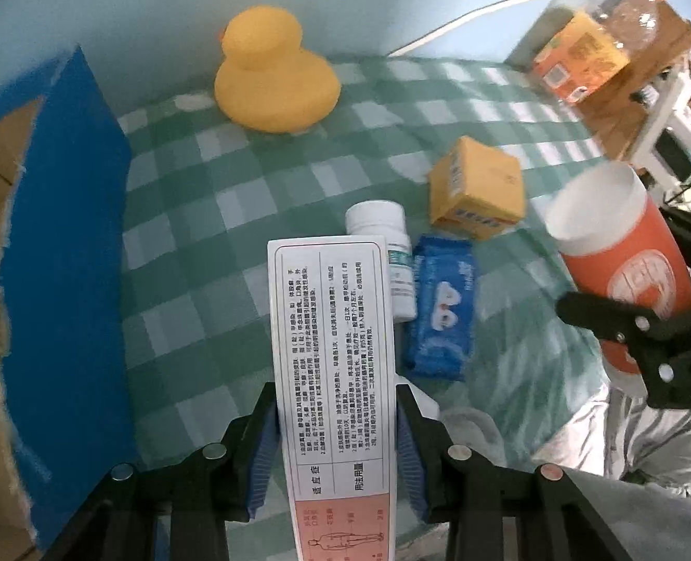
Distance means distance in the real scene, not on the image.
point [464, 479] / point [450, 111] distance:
0.30 metres
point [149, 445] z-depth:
0.15 metres
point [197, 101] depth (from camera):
0.21 metres
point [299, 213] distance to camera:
0.21 metres
